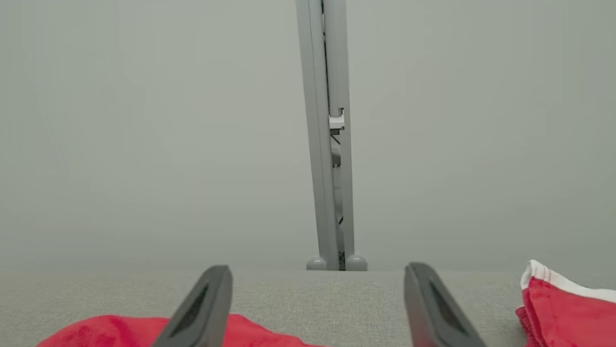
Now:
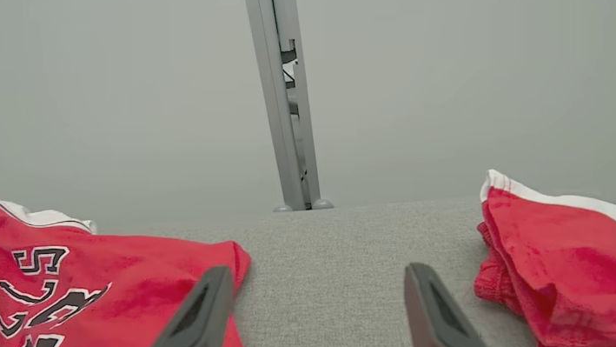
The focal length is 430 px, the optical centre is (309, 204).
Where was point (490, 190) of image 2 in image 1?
[531, 279]
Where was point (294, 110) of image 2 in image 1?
[336, 160]
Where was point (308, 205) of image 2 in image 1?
[341, 256]
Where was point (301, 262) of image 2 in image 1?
[344, 328]
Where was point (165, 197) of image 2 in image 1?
[204, 239]
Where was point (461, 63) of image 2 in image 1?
[500, 134]
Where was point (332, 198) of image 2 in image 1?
[365, 255]
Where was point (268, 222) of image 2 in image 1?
[310, 281]
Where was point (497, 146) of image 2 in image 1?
[531, 215]
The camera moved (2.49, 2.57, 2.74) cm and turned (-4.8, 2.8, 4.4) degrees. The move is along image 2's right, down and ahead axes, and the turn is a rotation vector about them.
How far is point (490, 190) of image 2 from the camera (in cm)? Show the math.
Same point in image 1: (531, 279)
Lens distortion: small
Corrected for the turn = (531, 279) rotated by (4.8, -2.8, -4.4) degrees = (507, 225)
Parallax in y = 225 - 190 = 35 px
Pixels from centre = 225 - 204 = 21 px
Depth = (focal length * move down - pixels from centre * move ahead) / parallax = (430 * 2.57 - 21 * 2.74) / 35 = (1105.1 - 57.54) / 35 = 1047.56 / 35 = 29.9 cm
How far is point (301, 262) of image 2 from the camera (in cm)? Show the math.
Same point in image 1: (344, 328)
Lens distortion: small
Corrected for the turn = (344, 328) rotated by (4.8, -2.8, -4.4) degrees = (330, 287)
Parallax in x = 330 - 301 = 29 px
Pixels from centre = 330 - 309 = 21 px
Depth = (focal length * move right - pixels from centre * move ahead) / parallax = (430 * 2.49 - 21 * 2.74) / 29 = (1070.7 - 57.54) / 29 = 1013.16 / 29 = 34.9 cm
